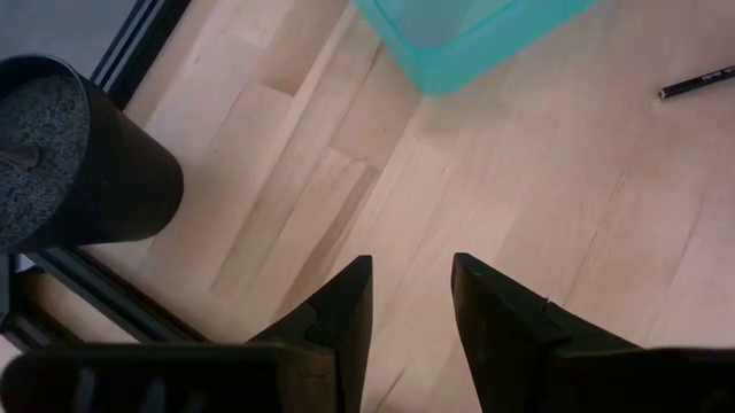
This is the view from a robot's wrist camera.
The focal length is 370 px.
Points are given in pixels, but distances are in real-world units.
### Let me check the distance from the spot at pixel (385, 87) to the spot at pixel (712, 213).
224 mm.

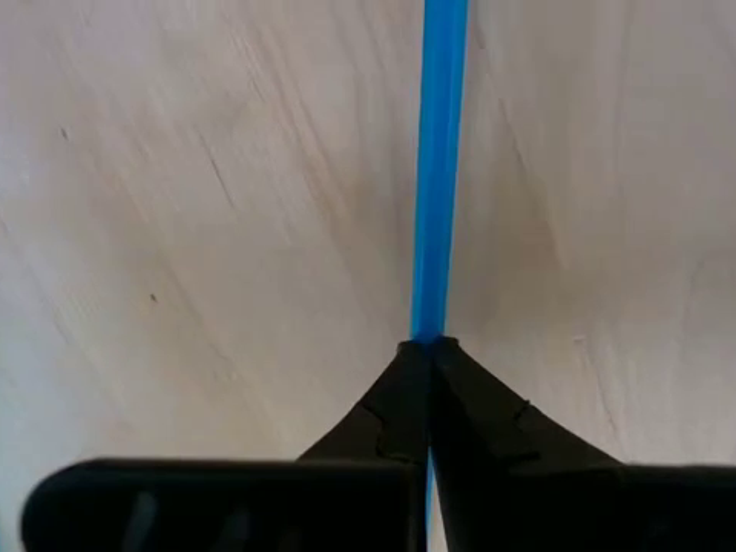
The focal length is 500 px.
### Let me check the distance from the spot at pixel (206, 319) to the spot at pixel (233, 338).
10 mm.

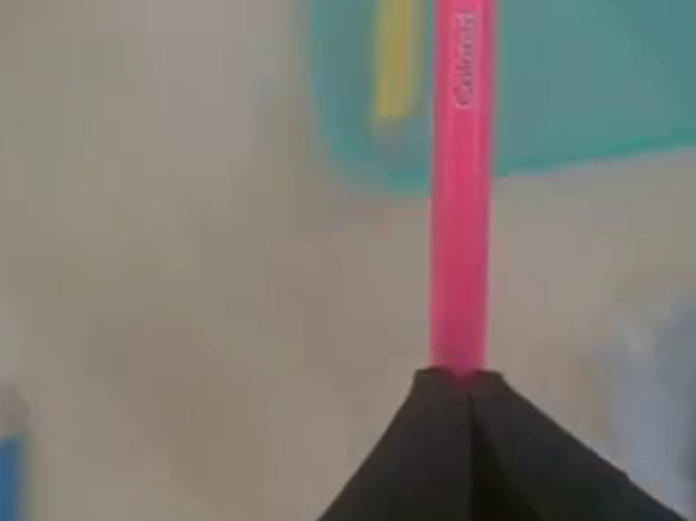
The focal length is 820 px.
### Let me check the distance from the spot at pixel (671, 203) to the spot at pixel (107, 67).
170 mm.

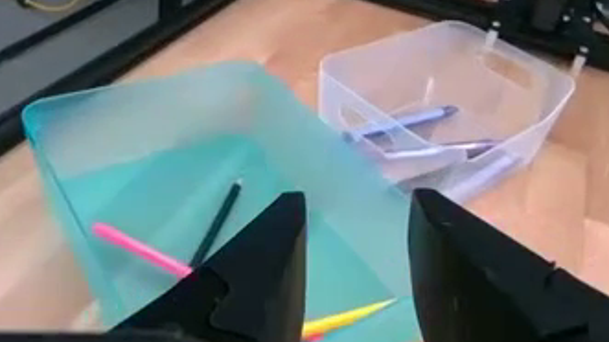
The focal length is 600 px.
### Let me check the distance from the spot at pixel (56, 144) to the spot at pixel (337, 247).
214 mm.

